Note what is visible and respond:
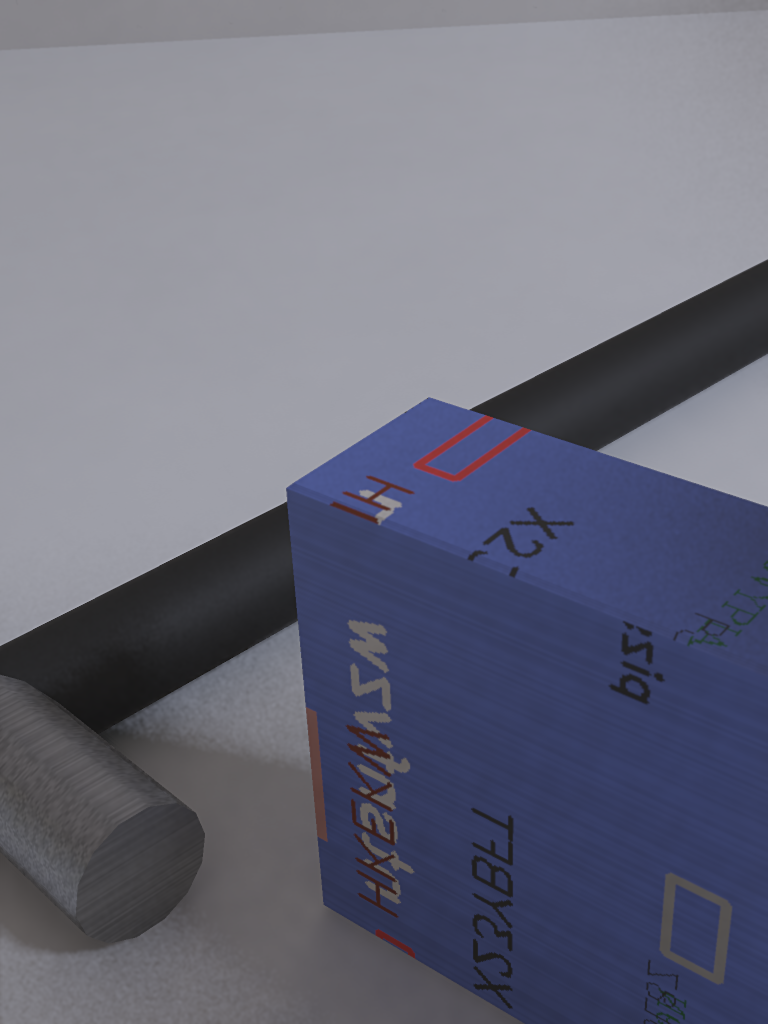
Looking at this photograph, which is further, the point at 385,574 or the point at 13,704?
the point at 13,704

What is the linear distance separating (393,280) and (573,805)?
12.61 inches

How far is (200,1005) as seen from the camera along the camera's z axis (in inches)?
9.57

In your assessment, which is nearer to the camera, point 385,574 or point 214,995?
point 385,574

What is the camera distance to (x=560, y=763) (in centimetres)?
20.3

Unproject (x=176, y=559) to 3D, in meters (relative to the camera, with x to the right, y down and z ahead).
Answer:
(-0.045, 0.010, 0.314)

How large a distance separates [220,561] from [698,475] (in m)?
0.138

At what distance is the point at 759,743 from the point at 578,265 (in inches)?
13.66

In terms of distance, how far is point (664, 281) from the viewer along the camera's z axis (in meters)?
0.490

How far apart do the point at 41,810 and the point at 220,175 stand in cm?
40.0

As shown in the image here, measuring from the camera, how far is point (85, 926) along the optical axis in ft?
0.806

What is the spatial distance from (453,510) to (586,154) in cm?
43.2

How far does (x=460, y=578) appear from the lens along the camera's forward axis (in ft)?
0.653

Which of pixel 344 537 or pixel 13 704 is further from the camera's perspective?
pixel 13 704

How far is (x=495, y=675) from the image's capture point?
0.203 m

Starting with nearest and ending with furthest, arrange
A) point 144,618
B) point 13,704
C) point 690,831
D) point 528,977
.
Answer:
point 690,831
point 528,977
point 13,704
point 144,618

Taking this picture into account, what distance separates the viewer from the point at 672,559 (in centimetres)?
19.3

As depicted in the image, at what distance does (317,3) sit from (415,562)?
65.0 cm

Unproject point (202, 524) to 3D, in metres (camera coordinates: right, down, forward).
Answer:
(-0.046, 0.003, 0.372)

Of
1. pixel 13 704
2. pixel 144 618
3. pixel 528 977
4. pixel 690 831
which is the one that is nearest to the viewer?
pixel 690 831

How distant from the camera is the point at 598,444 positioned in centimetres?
38.1

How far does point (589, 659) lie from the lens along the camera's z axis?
0.624ft

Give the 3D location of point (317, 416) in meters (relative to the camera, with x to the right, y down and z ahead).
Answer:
(-0.019, -0.027, 0.419)
